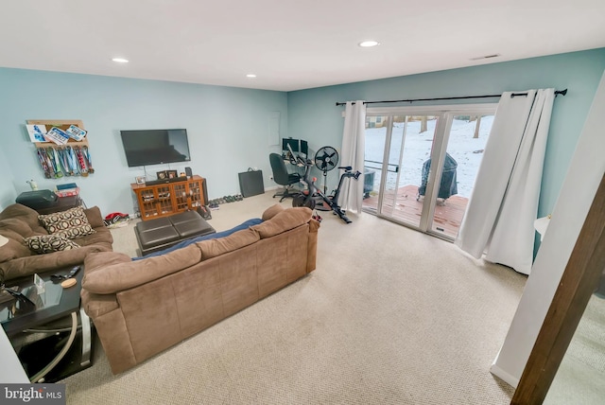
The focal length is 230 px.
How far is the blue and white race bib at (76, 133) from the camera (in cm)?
332.1
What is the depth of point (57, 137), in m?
3.205
